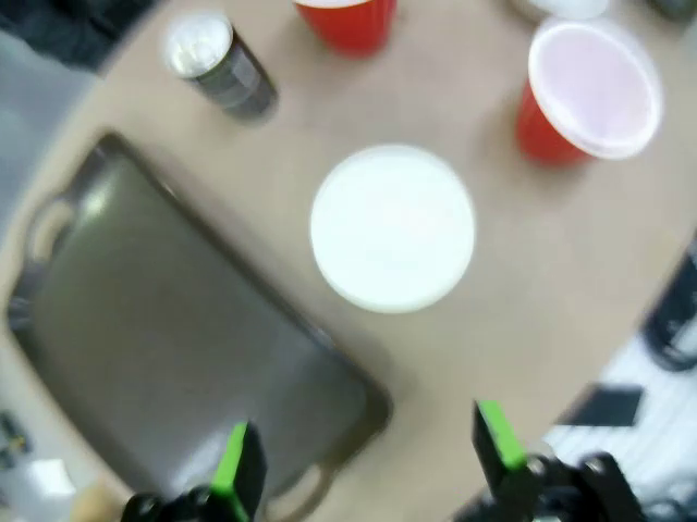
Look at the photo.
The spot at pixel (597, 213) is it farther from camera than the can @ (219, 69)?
yep
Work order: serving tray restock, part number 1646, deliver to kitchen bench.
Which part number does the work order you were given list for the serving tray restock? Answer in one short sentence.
The work order lists part number 1646.
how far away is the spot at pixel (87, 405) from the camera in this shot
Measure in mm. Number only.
322
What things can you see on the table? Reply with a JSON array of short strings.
["dark tray with handles", "can", "round white object", "red cups"]
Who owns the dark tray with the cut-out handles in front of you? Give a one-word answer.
Unknown
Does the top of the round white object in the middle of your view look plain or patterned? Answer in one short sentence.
It looks plain white, with no clear pattern.
